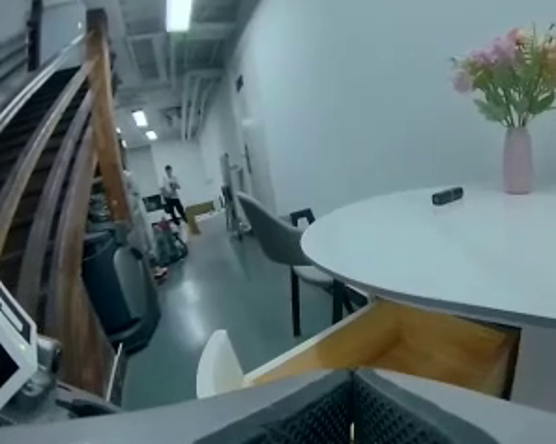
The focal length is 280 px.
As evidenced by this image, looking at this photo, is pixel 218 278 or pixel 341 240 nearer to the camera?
pixel 341 240

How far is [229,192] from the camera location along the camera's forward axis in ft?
13.918

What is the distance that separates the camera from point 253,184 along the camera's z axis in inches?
142.02

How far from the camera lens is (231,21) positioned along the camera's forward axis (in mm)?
2767

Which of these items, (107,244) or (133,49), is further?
(133,49)

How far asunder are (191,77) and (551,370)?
4.618m

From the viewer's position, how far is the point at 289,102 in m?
1.951

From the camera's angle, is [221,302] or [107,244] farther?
[221,302]

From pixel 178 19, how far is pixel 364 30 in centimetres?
208.5

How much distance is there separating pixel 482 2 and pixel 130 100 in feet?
17.695

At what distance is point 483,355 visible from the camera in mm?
310

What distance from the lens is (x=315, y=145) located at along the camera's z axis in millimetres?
1722

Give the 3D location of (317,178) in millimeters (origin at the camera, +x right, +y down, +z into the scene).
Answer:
(248, -280, 1810)

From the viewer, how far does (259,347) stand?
1.518 m

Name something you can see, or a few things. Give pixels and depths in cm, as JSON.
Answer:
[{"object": "flower vase", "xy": [519, 103], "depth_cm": 37.6}, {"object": "drawer", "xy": [403, 343], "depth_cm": 45.2}]

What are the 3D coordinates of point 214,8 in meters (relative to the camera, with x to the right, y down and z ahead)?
(-0.809, -2.321, 2.762)

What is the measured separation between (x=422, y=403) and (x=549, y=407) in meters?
0.424

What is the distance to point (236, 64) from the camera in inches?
120.87
